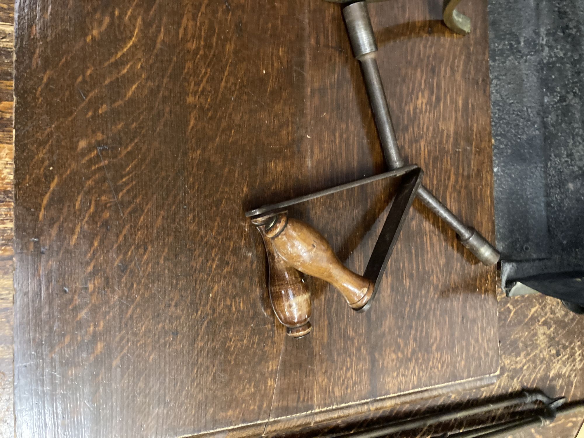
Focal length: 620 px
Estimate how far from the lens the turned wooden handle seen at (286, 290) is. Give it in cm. 50.1 centimetres
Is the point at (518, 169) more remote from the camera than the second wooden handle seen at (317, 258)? yes
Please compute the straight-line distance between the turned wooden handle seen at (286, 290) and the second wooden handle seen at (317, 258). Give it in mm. 39 millimetres
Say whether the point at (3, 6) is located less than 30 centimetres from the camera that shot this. no
